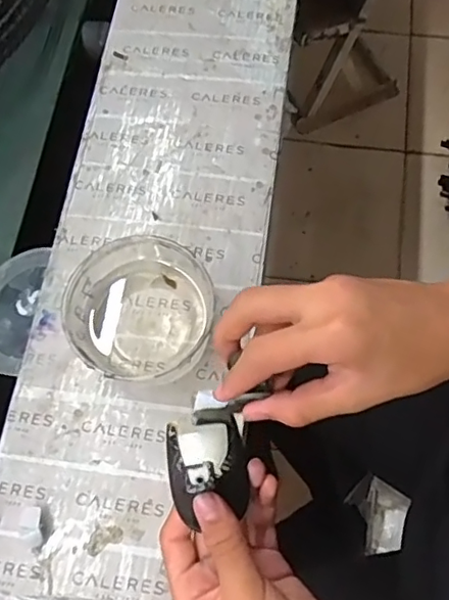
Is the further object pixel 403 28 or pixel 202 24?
pixel 403 28

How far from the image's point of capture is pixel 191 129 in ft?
1.965

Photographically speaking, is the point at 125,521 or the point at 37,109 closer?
the point at 125,521

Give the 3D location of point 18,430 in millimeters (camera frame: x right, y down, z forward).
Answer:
(-170, 108, 509)

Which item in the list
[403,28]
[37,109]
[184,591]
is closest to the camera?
[184,591]

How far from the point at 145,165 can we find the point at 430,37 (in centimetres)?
148.3

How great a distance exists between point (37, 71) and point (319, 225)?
0.965 meters

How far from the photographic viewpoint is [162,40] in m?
0.641

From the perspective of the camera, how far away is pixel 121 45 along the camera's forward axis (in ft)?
2.117

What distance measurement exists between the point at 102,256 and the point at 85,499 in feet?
0.637

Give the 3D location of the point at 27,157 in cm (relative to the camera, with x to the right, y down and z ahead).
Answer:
(-20.1, -14.6, 62.2)

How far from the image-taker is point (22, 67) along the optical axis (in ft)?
2.173

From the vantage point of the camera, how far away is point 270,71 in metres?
0.618

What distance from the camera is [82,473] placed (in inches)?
19.32

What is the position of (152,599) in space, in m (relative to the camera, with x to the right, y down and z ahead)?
(-0.053, 0.224, 0.455)

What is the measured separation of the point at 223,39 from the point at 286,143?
3.228 feet

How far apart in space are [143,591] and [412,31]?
5.706 ft

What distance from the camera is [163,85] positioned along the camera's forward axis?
2.030 feet

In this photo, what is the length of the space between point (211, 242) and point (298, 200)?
101.7cm

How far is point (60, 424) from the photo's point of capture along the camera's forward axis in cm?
50.8

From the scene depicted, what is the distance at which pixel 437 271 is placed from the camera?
1475 mm

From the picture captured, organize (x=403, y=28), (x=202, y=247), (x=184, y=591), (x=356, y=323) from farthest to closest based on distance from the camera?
(x=403, y=28)
(x=202, y=247)
(x=184, y=591)
(x=356, y=323)

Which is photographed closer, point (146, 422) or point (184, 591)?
point (184, 591)
